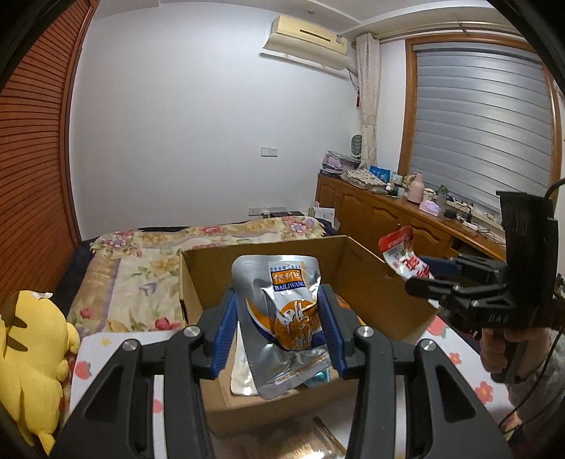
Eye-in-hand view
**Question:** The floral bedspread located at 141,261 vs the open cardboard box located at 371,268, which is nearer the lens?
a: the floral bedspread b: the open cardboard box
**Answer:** b

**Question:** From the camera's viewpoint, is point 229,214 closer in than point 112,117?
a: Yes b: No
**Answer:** b

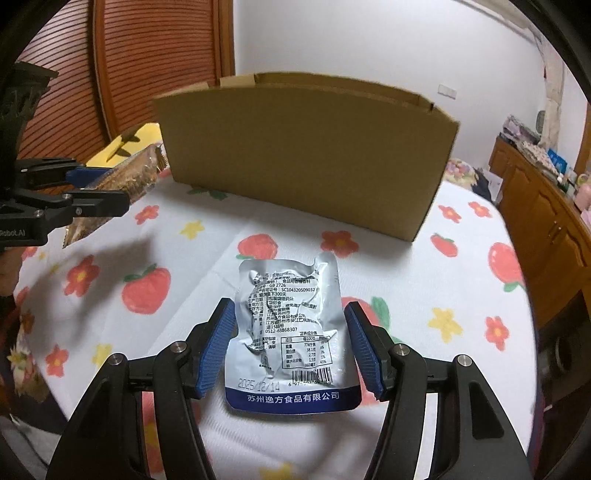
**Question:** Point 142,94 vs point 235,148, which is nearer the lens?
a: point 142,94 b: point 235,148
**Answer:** b

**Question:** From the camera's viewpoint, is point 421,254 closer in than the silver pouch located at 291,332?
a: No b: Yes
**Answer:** a

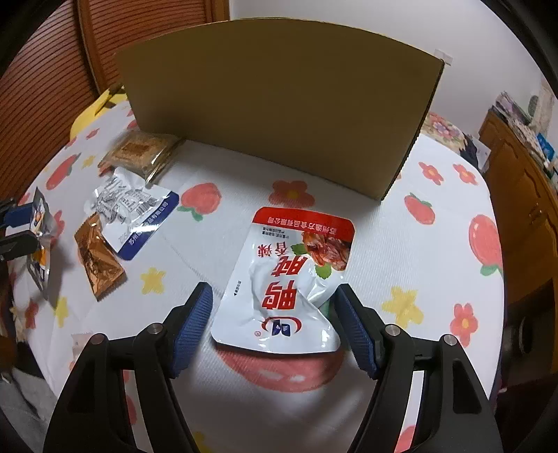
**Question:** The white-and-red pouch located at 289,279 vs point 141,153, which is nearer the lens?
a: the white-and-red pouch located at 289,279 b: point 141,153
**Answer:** a

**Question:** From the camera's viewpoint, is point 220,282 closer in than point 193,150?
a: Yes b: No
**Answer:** a

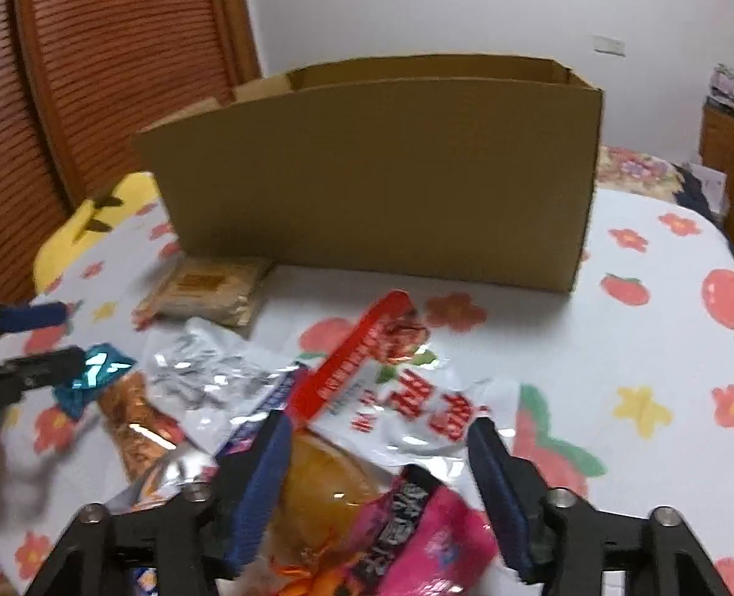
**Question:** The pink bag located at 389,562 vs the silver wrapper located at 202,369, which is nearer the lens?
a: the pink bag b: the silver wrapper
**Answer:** a

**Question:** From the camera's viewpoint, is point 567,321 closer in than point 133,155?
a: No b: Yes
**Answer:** b

